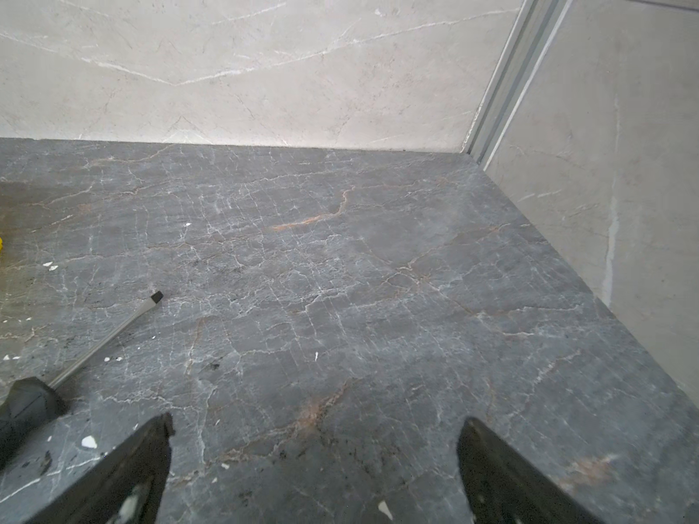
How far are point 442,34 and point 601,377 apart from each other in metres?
0.41

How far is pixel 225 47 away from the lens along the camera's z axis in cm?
35.8

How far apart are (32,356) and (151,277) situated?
0.08m

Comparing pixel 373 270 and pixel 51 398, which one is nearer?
pixel 51 398

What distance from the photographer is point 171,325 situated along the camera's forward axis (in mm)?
200

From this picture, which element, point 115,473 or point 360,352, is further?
point 360,352

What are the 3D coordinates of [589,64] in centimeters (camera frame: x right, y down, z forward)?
(26.5, -20.6, 35.4)

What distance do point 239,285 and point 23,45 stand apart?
1.308 feet

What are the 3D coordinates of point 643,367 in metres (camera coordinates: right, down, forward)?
(0.220, 0.075, 0.246)

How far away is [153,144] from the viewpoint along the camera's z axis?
0.36m

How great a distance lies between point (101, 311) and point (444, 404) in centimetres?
24.6

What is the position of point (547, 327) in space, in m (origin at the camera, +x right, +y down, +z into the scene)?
(0.159, 0.050, 0.257)

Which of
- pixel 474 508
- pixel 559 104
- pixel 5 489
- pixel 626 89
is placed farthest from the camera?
pixel 559 104

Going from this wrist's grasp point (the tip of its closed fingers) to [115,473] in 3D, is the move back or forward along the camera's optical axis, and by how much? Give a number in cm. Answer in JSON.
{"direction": "back", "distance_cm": 2.9}

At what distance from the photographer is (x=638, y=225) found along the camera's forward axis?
0.32 m

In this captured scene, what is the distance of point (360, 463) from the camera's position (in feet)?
0.54

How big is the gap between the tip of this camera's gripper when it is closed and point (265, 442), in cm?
9.2

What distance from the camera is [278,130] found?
42.9 cm

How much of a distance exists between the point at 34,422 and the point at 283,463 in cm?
13.5

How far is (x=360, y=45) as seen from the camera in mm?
393

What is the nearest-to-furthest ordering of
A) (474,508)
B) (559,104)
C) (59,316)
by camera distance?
1. (474,508)
2. (59,316)
3. (559,104)

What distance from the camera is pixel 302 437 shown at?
16.9 centimetres

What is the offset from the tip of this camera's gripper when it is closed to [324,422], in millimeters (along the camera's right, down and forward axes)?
(-5, 40, 83)

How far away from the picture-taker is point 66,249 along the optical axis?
22.8 centimetres

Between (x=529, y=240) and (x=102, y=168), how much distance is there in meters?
0.49

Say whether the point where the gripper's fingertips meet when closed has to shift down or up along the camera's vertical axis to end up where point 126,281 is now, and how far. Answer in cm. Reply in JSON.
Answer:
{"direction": "up", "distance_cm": 3.5}

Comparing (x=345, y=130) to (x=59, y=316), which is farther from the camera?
(x=345, y=130)
